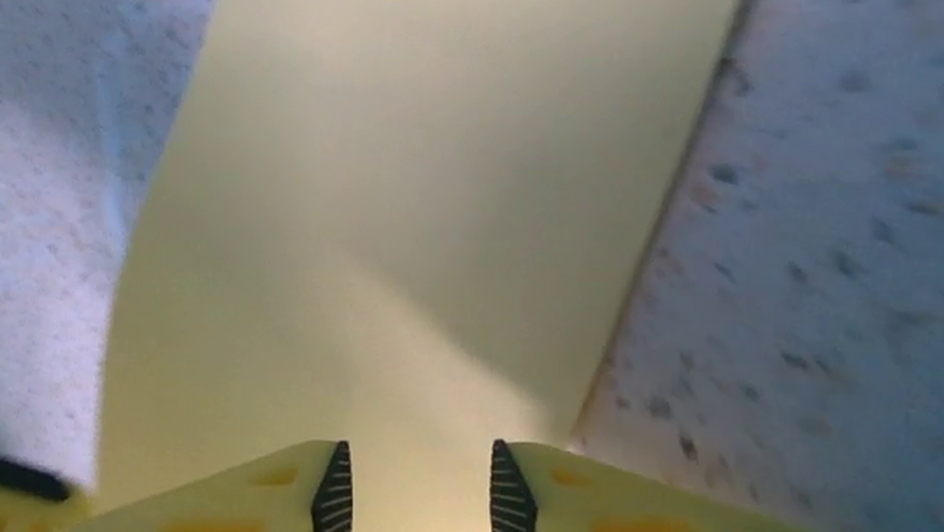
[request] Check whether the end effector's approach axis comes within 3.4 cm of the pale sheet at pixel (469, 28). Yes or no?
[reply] no
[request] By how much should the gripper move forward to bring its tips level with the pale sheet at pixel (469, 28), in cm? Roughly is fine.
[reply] 3
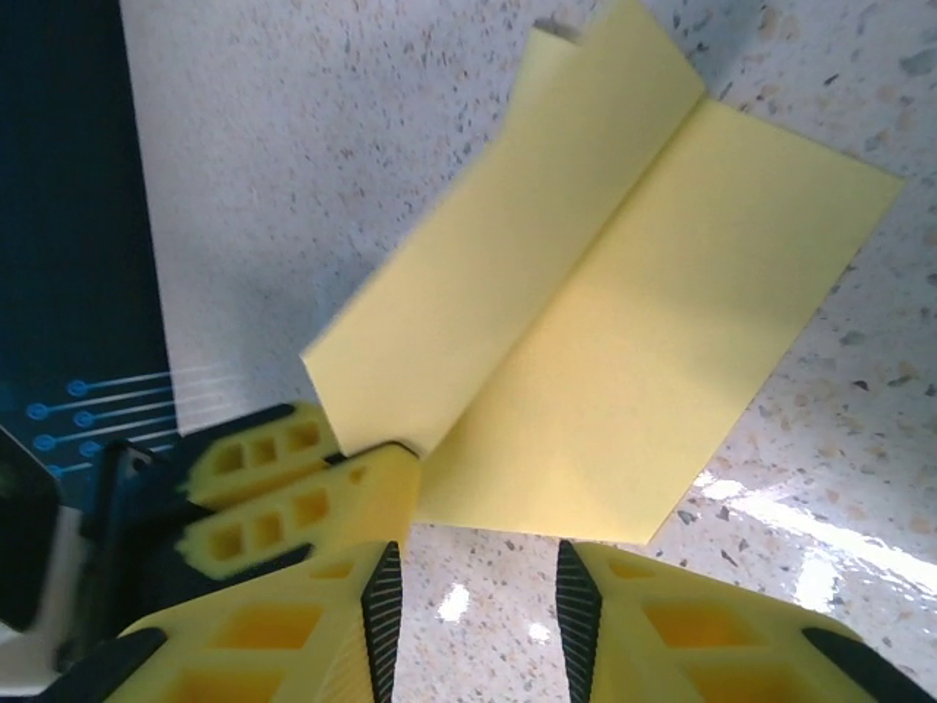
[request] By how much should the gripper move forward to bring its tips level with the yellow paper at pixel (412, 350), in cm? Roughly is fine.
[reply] 5
